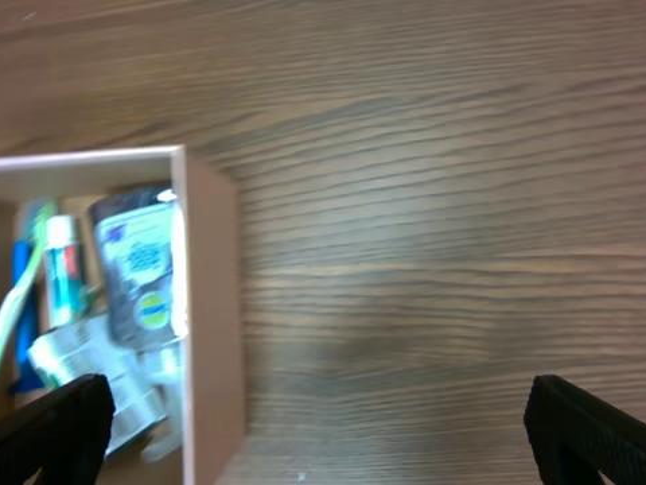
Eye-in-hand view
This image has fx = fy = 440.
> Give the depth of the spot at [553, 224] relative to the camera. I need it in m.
0.303 metres
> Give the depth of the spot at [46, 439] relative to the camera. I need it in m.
0.074 metres
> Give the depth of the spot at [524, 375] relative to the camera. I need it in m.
0.299 metres
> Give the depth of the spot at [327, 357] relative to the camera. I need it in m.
0.312 metres
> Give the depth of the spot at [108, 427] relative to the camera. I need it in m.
0.095 metres
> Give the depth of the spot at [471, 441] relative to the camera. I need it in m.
0.299 metres
